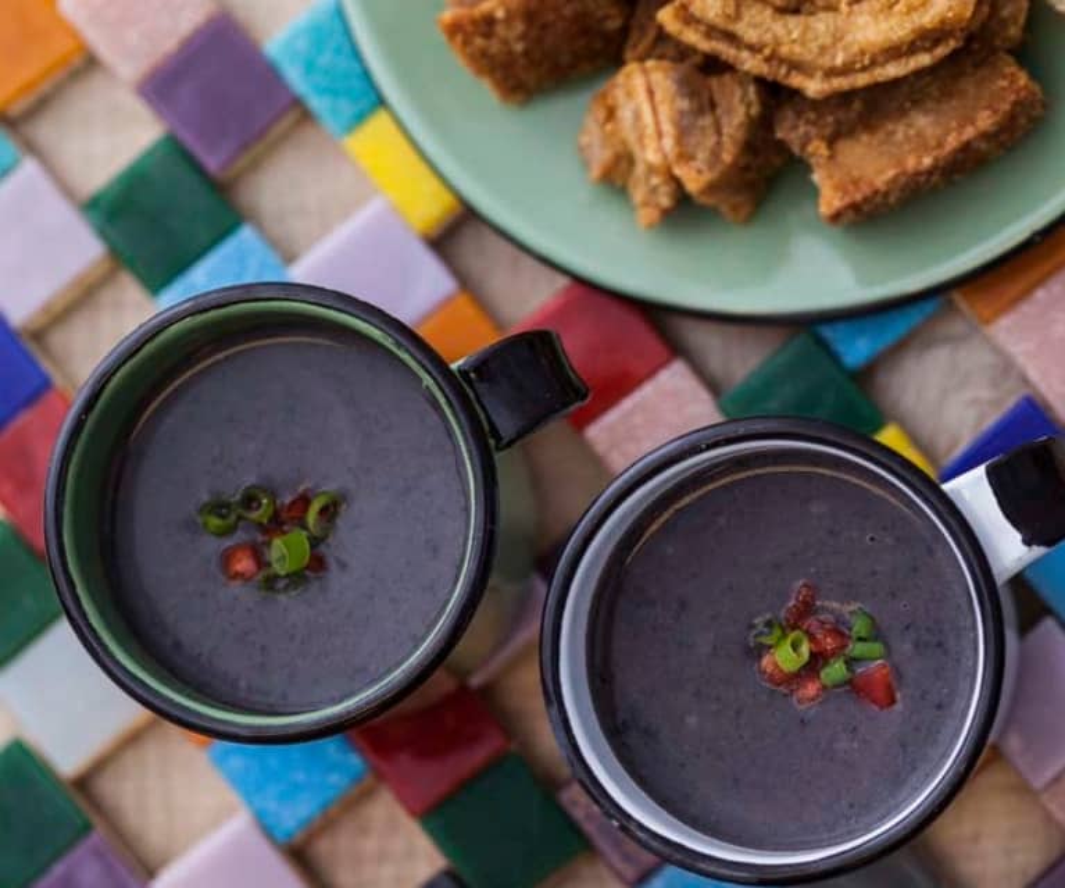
<question>width of the black mug rim @ x=478, y=516?
(A) 42 mm
(B) 80 mm</question>
<answer>B</answer>
<question>Does the mug interior @ x=95, y=503 measure less than 100 mm from side to side?
(A) Yes
(B) No</question>
<answer>A</answer>
<question>How wide is the fried snack piece @ x=910, y=132 from the gripper's point of view in millimetres?</question>
<answer>21 mm.</answer>
<question>Could you estimate how far the mug interior @ x=95, y=503 is from the camera?
(A) 941 mm
(B) 453 mm</question>
<answer>B</answer>
<question>How much length does the fried snack piece @ x=910, y=132 have?
(A) 28 mm
(B) 72 mm
(C) 45 mm
(D) 116 mm</question>
<answer>C</answer>
<question>So how far away from us is the blue tile @ x=289, y=780 in this picture?
(A) 501 mm
(B) 922 mm</question>
<answer>A</answer>
<question>What is the depth value of the fried snack piece @ x=910, y=132?
(A) 460 mm
(B) 64 mm
(C) 124 mm
(D) 239 mm</question>
<answer>A</answer>
